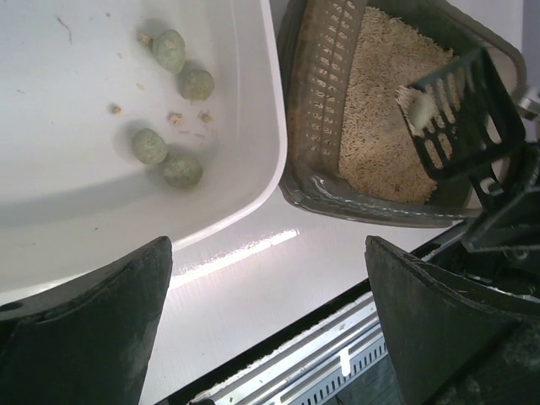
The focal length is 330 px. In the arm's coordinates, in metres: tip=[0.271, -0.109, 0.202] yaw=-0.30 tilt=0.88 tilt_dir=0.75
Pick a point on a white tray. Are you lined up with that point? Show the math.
White tray: at (81, 204)
Where the gripper would land if lowered straight down: (167, 199)
Gap right in the image ≈ -0.070 m
Gap up in the image ≈ 0.000 m
Image right, in the arm's axes = (cos(yaw), sin(yaw)) = (cos(-0.30), sin(-0.30)) = (0.955, -0.296)
Image up, in the arm's axes = (-sin(yaw), cos(yaw)) = (0.296, 0.955)
Move = gap right * image right + gap up * image up = -0.070 * (0.955, -0.296) + 0.000 * (0.296, 0.955) = (-0.067, 0.021) m
New position = tip + move = (0.271, -0.109) + (-0.067, 0.021) = (0.204, -0.088) m
Distance to move = sqrt((-0.067)^2 + 0.021^2) = 0.070 m
Lined up (within 0.02 m)? 0.070 >= 0.02, so no
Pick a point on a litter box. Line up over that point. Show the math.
Litter box: at (312, 183)
Where the gripper would land if lowered straight down: (167, 199)
Gap right in the image ≈ 0.114 m
Gap up in the image ≈ 0.014 m
Image right, in the arm's axes = (cos(yaw), sin(yaw)) = (cos(-0.30), sin(-0.30)) = (0.955, -0.296)
Image up, in the arm's axes = (-sin(yaw), cos(yaw)) = (0.296, 0.955)
Move = gap right * image right + gap up * image up = 0.114 * (0.955, -0.296) + 0.014 * (0.296, 0.955) = (0.113, -0.020) m
New position = tip + move = (0.271, -0.109) + (0.113, -0.020) = (0.384, -0.129) m
Distance to move = sqrt(0.113^2 + (-0.020)^2) = 0.115 m
Lined up already (within 0.02 m)? 0.115 >= 0.02, so no
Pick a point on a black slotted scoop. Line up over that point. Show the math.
Black slotted scoop: at (454, 145)
Where the gripper would land if lowered straight down: (167, 199)
Gap right in the image ≈ 0.275 m
Gap up in the image ≈ 0.049 m
Image right, in the arm's axes = (cos(yaw), sin(yaw)) = (cos(-0.30), sin(-0.30)) = (0.955, -0.296)
Image up, in the arm's axes = (-sin(yaw), cos(yaw)) = (0.296, 0.955)
Move = gap right * image right + gap up * image up = 0.275 * (0.955, -0.296) + 0.049 * (0.296, 0.955) = (0.277, -0.035) m
New position = tip + move = (0.271, -0.109) + (0.277, -0.035) = (0.548, -0.144) m
Distance to move = sqrt(0.277^2 + (-0.035)^2) = 0.279 m
Lined up already (within 0.02 m)? 0.279 >= 0.02, so no
